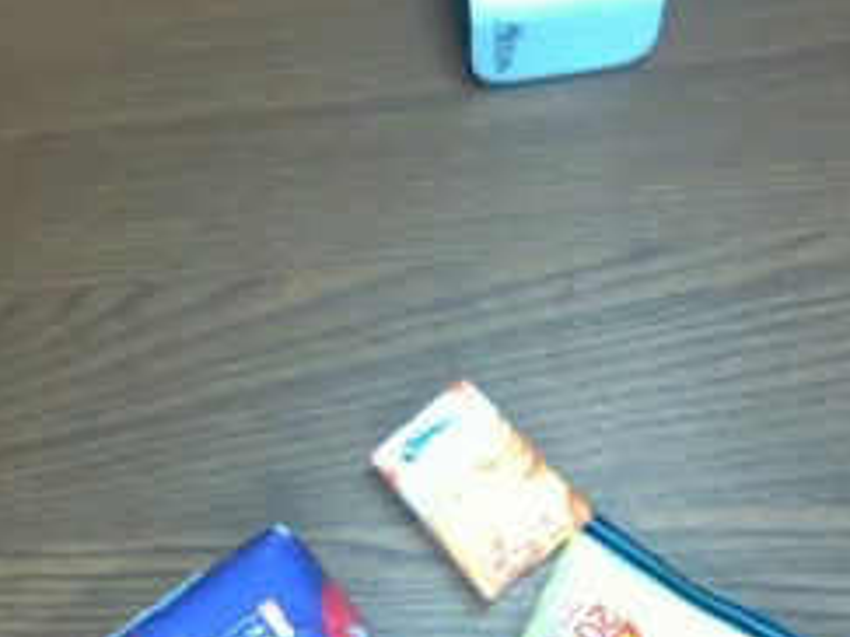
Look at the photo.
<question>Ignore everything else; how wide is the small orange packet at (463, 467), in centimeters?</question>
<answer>5.2</answer>
